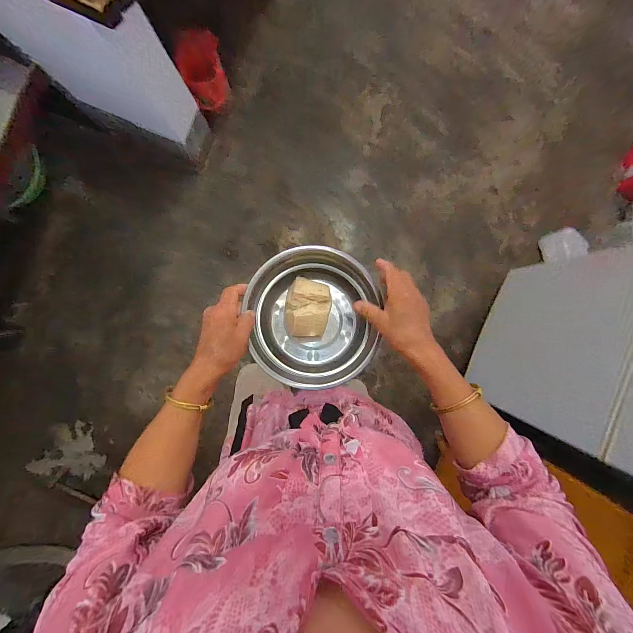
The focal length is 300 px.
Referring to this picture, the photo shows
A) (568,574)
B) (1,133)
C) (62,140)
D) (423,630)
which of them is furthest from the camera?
(62,140)

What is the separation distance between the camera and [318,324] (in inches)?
17.10

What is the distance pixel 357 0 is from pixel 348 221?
2.740ft

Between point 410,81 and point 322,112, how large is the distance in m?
0.394

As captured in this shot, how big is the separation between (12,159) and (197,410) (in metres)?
1.243

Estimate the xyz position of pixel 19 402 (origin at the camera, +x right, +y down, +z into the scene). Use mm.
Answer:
(-1210, 349, 1215)

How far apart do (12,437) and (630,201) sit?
105.44 inches

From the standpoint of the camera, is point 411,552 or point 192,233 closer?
point 411,552

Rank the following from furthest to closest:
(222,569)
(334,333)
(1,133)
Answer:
(1,133) > (334,333) > (222,569)

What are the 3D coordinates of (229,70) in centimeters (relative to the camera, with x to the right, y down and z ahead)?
(-35.1, -99.4, 120.4)

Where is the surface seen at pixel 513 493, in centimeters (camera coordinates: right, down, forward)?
(20.0, 18.1, 30.4)

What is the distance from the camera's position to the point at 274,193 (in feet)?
4.057

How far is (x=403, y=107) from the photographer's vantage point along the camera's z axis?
4.018 feet

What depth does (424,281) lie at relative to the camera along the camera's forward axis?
4.247 feet

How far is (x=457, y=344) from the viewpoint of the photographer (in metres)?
1.264

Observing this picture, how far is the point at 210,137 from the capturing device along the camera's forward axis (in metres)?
1.246

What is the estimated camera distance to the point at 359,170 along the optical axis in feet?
4.023

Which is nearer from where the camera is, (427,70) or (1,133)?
(1,133)

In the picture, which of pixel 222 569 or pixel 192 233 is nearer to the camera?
pixel 222 569

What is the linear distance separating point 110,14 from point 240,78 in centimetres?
76.4

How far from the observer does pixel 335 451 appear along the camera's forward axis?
295 millimetres

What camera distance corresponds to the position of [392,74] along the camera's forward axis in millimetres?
1260

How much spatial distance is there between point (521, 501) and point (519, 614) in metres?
0.136
